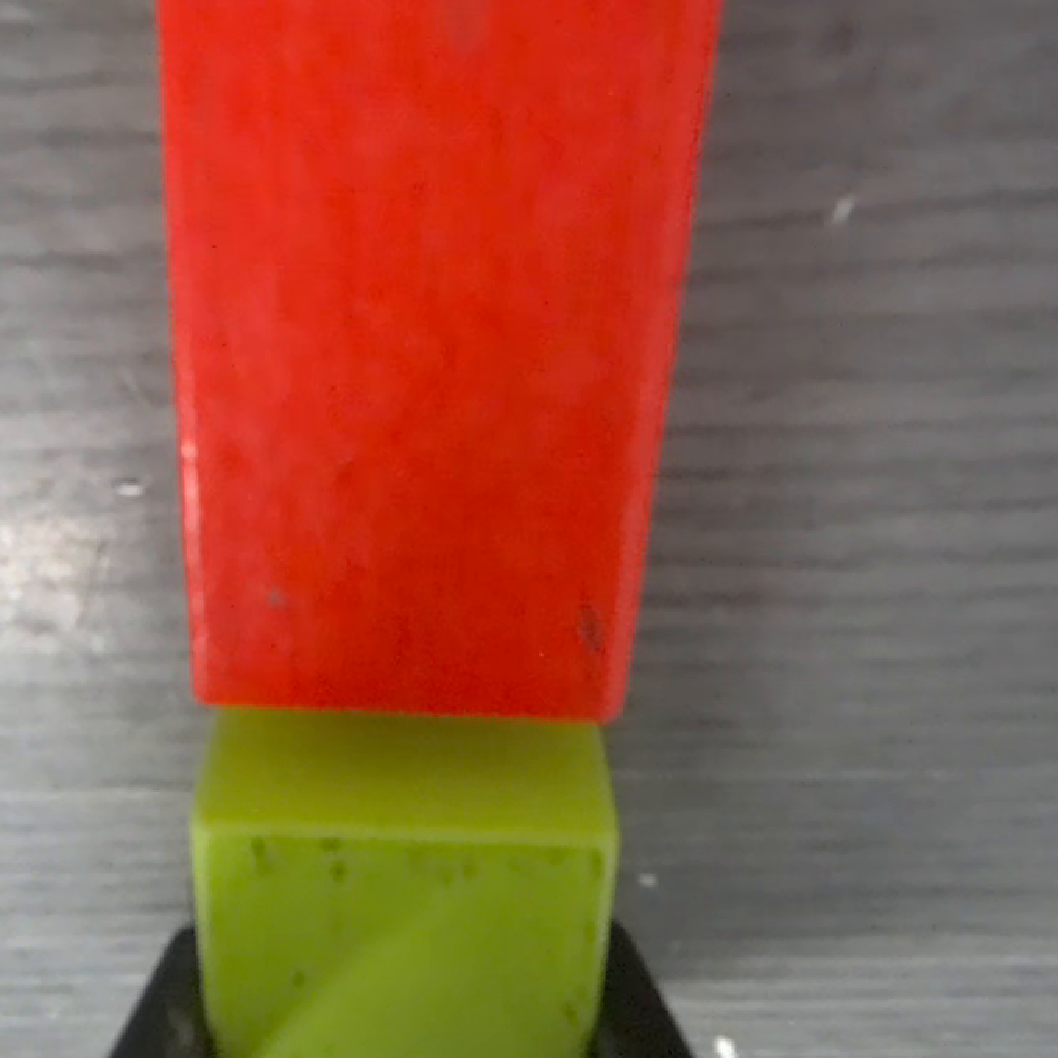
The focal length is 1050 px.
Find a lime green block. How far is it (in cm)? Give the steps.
Location: (407, 853)
Edges: (208, 1006), (596, 1006)
Apparent size = 596 − 208 = 388 px
Actual size ≈ 2.8 cm
Distance from the camera = focal length × actual size / apparent size = 1050 × 2.8 / 388 = 7.6 cm
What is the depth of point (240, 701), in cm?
7.0
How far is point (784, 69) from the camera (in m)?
0.064
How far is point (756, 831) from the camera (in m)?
0.087
